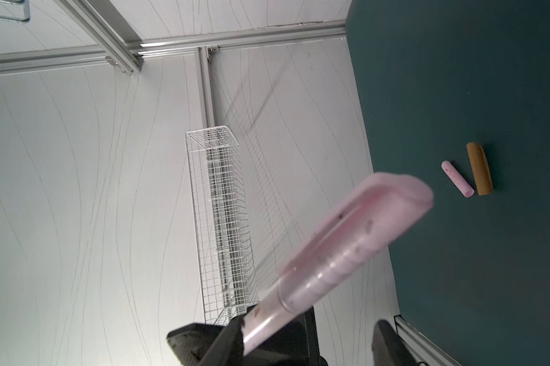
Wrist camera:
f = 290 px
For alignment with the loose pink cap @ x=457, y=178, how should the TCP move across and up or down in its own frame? 7.9 in right, 3.5 in down
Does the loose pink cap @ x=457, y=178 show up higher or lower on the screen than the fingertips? Higher
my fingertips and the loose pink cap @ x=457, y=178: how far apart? Approximately 13.7 in
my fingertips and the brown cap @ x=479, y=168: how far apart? Approximately 12.2 in
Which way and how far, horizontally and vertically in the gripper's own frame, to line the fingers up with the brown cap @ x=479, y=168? 7.8 in right, 2.2 in down
